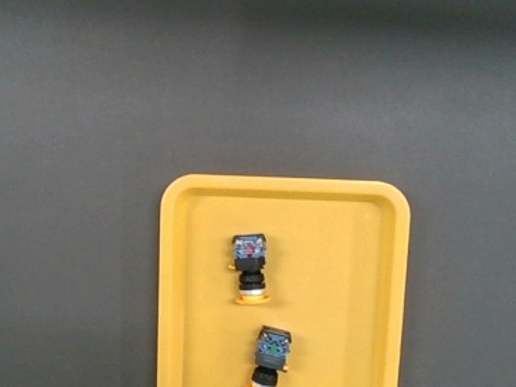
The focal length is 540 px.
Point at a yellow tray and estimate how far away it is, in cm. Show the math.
Position in the image: (337, 233)
Edge pixels: (159, 321), (400, 331)
Span in the image = sqrt((400 - 159)**2 + (331 - 321)**2) = 241 px
Actual span ~ 26.3 cm
Depth = focal length * actual span / span in the image = 540 * 26.3 / 241 = 58.9 cm
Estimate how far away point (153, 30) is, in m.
0.604
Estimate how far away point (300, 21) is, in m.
0.587
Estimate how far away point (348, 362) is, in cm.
61.8
